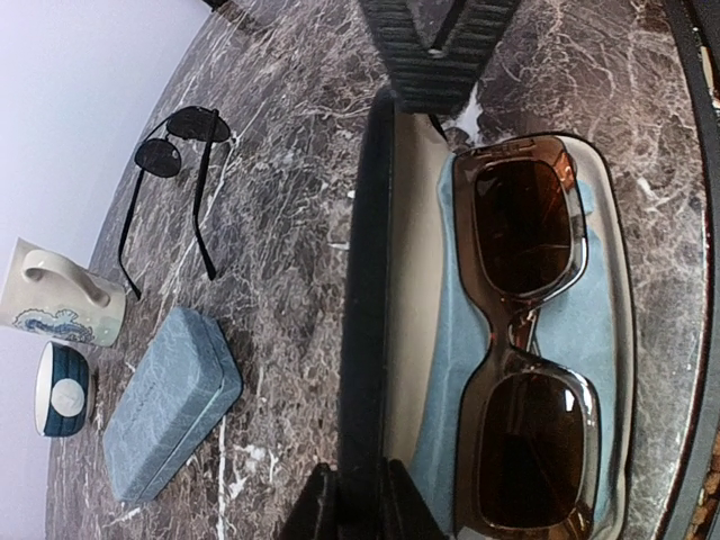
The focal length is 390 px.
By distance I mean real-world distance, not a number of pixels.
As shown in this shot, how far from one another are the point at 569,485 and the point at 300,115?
27.8 centimetres

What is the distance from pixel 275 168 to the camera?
26.9 cm

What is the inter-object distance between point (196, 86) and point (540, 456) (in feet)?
1.84

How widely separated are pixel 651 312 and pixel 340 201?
0.545 ft

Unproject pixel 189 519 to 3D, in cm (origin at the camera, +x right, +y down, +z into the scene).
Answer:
(-11.2, 17.1, 21.3)

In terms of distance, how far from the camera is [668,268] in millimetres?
107

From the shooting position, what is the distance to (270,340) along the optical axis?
216 mm

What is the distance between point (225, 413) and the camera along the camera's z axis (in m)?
0.22

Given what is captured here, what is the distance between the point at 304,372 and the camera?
0.636 ft

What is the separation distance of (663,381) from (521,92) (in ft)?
0.48

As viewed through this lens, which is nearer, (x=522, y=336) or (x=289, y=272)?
(x=522, y=336)

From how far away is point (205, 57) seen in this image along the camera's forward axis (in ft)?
1.65

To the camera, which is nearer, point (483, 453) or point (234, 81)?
point (483, 453)

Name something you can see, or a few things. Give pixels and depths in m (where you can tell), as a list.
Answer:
- black case [627,339]: 0.103 m
- blue cloth [446,372]

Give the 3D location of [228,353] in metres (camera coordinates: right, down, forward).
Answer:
(-0.076, 0.051, 0.229)

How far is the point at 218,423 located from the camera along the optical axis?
22.2 centimetres

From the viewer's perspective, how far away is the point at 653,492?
0.09 m

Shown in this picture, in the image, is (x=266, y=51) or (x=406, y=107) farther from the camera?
(x=266, y=51)
